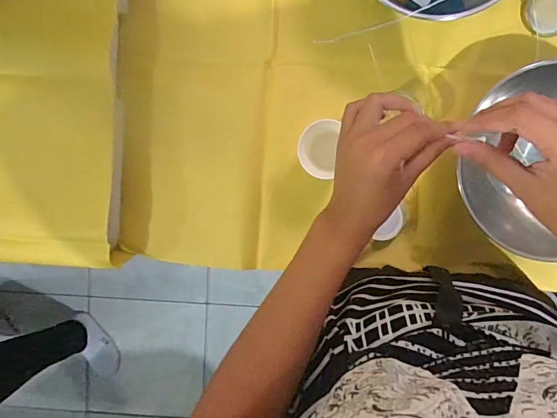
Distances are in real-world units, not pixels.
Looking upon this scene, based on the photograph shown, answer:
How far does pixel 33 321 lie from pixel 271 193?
1353 mm

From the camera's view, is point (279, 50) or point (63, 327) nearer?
point (279, 50)

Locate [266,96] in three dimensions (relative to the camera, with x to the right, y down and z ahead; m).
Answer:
(-0.016, -0.166, 0.571)

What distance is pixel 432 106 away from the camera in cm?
53.3

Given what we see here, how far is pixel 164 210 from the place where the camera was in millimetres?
618

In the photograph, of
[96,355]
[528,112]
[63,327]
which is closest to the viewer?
[528,112]

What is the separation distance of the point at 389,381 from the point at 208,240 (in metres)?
0.410

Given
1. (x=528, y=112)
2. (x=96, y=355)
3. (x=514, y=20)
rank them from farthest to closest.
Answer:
(x=96, y=355)
(x=514, y=20)
(x=528, y=112)

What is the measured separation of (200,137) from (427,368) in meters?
0.448

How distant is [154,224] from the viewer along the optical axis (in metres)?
0.622

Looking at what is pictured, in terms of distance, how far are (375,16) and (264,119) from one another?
0.216 metres

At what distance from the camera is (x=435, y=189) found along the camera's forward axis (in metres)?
0.546

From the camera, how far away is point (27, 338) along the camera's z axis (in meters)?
1.418

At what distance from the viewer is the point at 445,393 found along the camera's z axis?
0.728 ft

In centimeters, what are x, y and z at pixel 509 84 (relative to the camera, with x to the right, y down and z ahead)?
(29.8, -16.1, 46.9)

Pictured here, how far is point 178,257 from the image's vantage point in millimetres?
617

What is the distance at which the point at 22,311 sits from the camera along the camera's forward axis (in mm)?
1528

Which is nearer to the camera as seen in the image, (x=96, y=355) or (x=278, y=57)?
(x=278, y=57)

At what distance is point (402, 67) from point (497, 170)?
1.089ft

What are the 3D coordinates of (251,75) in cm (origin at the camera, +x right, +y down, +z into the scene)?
(-3.8, -19.4, 56.8)

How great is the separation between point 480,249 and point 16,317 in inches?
62.05

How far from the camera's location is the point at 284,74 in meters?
0.564

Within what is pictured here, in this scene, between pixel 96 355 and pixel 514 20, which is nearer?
pixel 514 20
